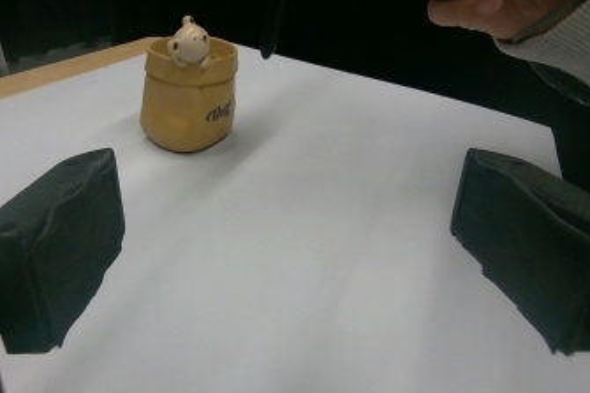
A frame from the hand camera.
Query: Can you estimate how long the pot seen at x=187, y=103 is? Round it. Say it as you would aloud.
Result: Four inches
Query: How far into the scene is the pot seen at x=187, y=103, counting from the camera? Round it. Say it as you would aloud.
Result: Twelve inches
